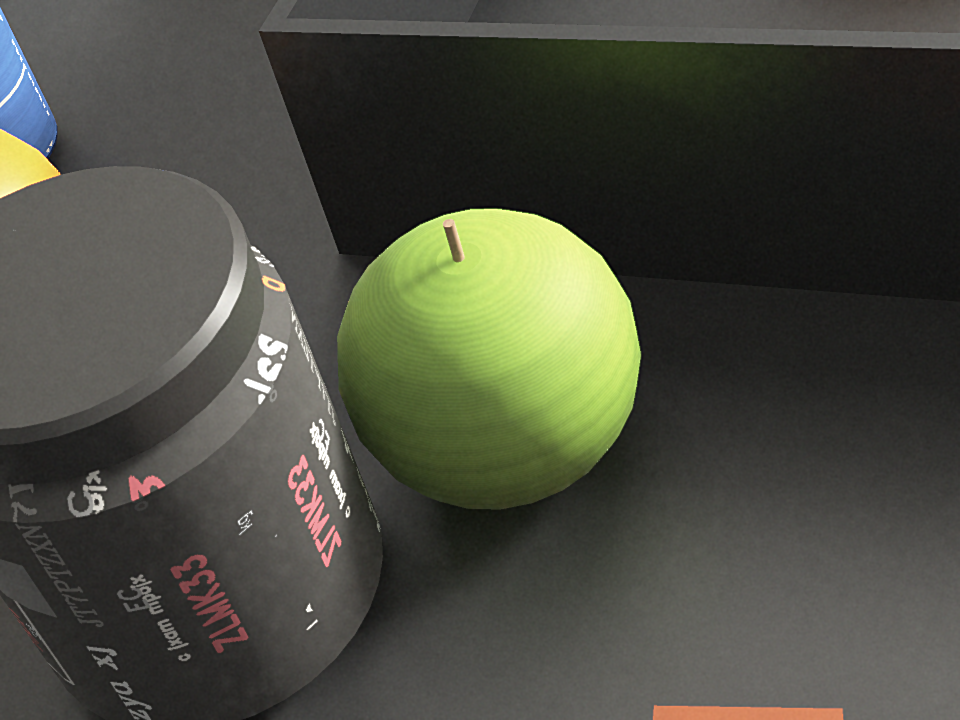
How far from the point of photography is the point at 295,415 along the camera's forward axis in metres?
0.32

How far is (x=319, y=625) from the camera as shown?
1.146 feet

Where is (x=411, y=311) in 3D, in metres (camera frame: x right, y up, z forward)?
(-0.014, 0.010, 0.348)

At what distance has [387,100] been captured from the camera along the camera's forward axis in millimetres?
408

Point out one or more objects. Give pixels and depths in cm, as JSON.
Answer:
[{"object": "jar", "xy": [168, 455], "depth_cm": 30.2}]

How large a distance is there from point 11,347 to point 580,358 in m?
0.12

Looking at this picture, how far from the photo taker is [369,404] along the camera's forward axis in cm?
35.4

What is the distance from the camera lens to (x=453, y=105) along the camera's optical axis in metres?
0.40

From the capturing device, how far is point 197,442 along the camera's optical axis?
30.4 centimetres

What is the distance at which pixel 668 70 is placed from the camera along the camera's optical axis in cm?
37.5

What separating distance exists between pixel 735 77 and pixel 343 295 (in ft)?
0.42

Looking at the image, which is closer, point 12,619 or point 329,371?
point 12,619

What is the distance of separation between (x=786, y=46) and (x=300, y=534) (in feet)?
0.48

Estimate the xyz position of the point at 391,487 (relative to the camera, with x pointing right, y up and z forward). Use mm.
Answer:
(-21, -30, 396)

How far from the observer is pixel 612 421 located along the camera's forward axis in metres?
0.36

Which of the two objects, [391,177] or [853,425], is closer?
[853,425]

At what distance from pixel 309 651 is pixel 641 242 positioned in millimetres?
136

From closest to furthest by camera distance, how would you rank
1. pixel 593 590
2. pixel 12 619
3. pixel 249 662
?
1. pixel 249 662
2. pixel 593 590
3. pixel 12 619
